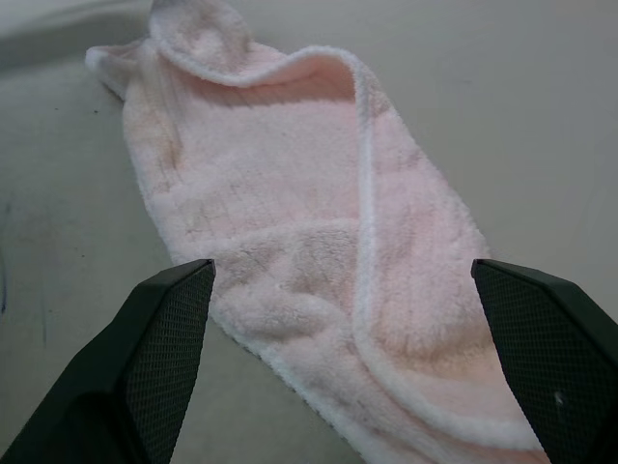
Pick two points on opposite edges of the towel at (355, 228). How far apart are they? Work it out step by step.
Physical size ≈ 13.4 cm
Opposite edges: (219, 325), (438, 170)
Size in pixels = √((438 - 219)² + (325 - 170)²) = 268 px
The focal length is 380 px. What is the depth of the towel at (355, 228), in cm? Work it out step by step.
Distance from the camera = focal length × physical size / size in pixels = 380 × 13.4 / 268 = 19.0 cm
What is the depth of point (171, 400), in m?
0.07
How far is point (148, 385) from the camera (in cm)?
6.4
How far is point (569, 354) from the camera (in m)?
0.07
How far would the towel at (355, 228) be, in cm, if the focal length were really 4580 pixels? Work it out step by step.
Distance from the camera = focal length × physical size / size in pixels = 4580 × 13.4 / 268 = 229.0 cm
